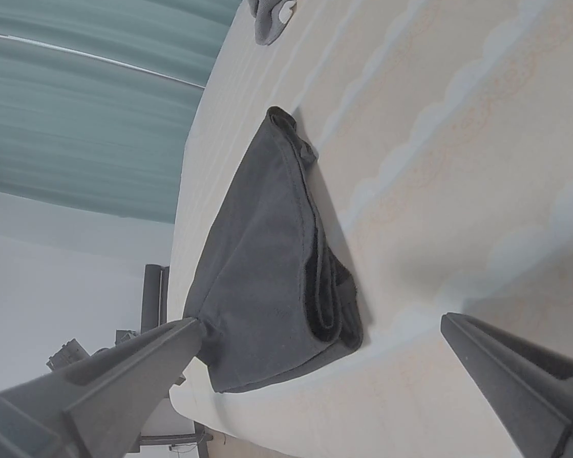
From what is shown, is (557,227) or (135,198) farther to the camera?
(135,198)

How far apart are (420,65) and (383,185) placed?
7.3 cm

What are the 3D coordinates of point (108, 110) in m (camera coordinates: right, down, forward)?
(-1.260, -0.772, 1.553)

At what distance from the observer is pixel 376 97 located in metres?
0.151

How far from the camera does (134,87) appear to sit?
1457 mm

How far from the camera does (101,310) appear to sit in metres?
2.321

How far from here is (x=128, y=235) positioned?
8.049 feet

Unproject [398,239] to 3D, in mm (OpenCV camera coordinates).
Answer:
(57, 6, 128)

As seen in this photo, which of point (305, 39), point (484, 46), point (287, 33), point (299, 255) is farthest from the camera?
point (287, 33)

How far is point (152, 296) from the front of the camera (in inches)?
92.91

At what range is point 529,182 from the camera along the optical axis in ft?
0.237

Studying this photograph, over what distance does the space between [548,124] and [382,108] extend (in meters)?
0.097

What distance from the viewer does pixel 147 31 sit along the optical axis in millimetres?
1182

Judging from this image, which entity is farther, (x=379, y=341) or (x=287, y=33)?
(x=287, y=33)

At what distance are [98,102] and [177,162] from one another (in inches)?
30.72

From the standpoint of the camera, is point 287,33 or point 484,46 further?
point 287,33

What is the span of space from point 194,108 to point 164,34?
0.550 m

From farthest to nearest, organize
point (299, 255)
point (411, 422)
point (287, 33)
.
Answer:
point (287, 33) → point (299, 255) → point (411, 422)

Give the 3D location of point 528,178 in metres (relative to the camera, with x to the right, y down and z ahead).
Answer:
(0.088, -0.016, 0.073)

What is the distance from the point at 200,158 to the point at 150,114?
122.4 cm

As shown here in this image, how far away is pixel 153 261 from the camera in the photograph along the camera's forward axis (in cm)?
247.6

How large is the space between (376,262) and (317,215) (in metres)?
0.052

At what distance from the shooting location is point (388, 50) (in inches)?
5.61
